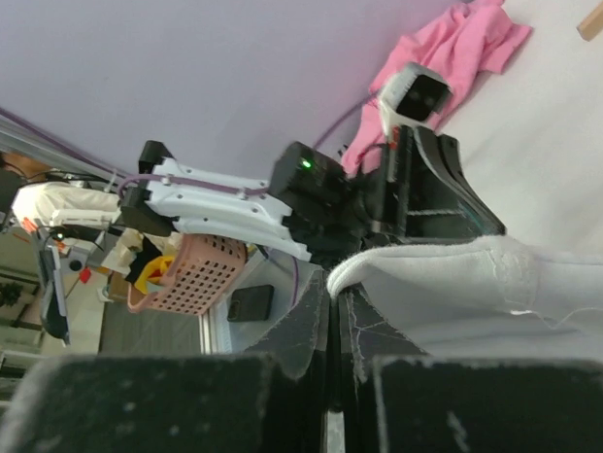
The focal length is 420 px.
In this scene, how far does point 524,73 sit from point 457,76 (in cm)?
10.4

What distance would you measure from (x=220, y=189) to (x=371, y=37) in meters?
0.45

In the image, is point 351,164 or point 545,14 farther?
point 351,164

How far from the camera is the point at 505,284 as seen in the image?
0.14 meters

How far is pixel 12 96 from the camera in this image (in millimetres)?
715

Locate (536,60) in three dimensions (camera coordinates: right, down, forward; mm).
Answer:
(345, -243, 585)

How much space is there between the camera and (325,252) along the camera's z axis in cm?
51.0

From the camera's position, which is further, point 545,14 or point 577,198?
point 545,14

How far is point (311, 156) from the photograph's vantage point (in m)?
0.40

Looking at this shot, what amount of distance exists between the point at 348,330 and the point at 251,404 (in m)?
0.06

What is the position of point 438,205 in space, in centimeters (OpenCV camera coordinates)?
(11.1, -1.7, 32.9)

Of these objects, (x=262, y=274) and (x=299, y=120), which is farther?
(x=262, y=274)

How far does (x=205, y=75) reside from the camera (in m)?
0.75

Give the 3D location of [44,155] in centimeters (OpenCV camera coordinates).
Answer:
(-44.7, -12.5, 77.5)

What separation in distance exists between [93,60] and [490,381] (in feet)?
2.63

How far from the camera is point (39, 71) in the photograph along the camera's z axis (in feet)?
2.29

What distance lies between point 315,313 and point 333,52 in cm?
74.4

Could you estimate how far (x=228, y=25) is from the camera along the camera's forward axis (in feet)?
2.29

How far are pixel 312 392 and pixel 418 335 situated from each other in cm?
12.2

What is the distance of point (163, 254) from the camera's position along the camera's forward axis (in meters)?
0.98

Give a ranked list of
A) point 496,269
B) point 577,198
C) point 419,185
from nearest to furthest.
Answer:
point 496,269
point 419,185
point 577,198

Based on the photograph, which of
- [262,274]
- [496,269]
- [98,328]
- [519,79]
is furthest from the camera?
[98,328]

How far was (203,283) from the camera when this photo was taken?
3.317 feet
